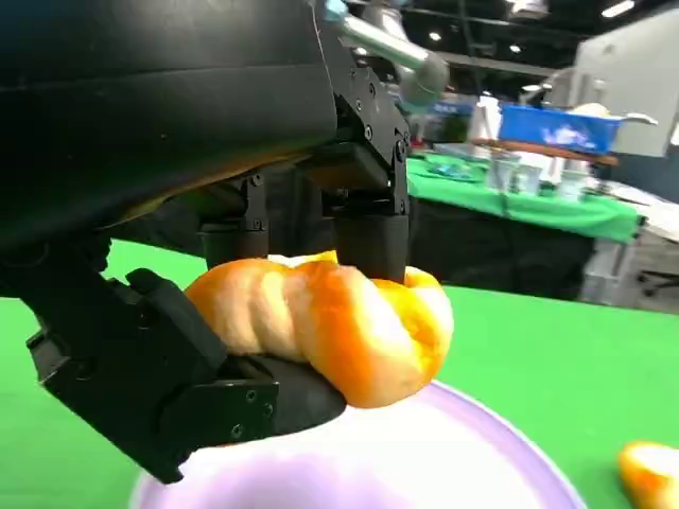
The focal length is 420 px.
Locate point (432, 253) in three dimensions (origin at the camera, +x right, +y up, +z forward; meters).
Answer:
(0.169, 0.004, 0.814)

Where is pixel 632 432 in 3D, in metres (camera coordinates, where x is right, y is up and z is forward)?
(0.198, -0.122, 0.284)

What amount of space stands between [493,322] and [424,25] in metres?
4.769

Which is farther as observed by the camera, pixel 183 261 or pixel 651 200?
pixel 651 200

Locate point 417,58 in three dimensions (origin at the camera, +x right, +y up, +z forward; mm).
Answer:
(229, 630, 1322)

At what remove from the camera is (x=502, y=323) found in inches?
16.94

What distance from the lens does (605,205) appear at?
789 mm

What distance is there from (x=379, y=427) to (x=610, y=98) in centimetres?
130.7

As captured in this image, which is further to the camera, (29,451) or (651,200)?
(651,200)

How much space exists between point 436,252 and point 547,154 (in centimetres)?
31.4

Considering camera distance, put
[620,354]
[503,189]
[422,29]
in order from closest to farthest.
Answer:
[620,354] → [503,189] → [422,29]

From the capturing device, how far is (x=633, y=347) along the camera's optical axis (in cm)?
41.3

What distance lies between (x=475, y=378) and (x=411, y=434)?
0.324 feet

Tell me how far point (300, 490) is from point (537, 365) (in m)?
0.241

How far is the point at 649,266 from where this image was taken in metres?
2.596

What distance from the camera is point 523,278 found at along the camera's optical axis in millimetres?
811

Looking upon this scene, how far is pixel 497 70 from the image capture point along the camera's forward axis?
458.4 centimetres

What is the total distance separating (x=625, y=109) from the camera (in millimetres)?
1112

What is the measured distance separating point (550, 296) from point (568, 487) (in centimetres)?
68.0

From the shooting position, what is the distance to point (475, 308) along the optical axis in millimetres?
463

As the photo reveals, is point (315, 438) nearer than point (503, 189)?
Yes

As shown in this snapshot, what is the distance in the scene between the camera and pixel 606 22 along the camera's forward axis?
13.994ft

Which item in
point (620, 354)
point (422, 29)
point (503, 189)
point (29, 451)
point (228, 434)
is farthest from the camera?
point (422, 29)
